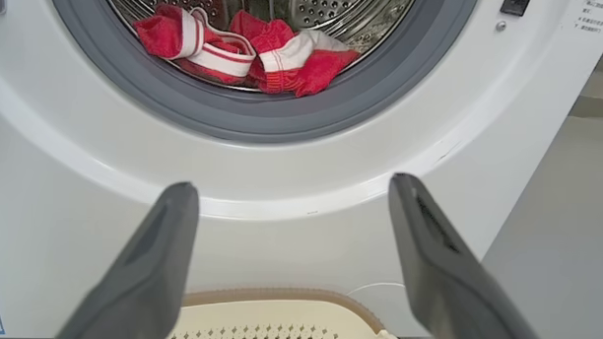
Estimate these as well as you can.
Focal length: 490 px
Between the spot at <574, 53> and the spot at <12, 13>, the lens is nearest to the spot at <12, 13>.
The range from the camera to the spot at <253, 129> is 0.414m.
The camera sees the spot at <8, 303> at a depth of 0.485m.
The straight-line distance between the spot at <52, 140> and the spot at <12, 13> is 0.104m.
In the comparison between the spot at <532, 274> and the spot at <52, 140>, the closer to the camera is the spot at <52, 140>.
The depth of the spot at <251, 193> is 0.457m.
